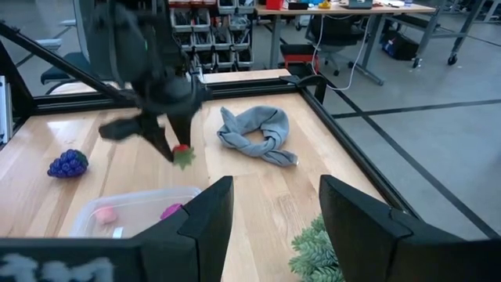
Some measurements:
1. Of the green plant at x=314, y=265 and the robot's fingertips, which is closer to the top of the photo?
the robot's fingertips
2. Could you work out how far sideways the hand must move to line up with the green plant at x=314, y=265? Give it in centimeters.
right by 4.9 cm
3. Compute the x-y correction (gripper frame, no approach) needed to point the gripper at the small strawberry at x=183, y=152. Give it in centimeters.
left by 12.5 cm; down by 10.7 cm
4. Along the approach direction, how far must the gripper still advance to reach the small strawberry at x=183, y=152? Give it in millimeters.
291 mm
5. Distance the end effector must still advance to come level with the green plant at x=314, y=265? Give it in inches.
3.6 in
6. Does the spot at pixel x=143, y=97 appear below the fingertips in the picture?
no
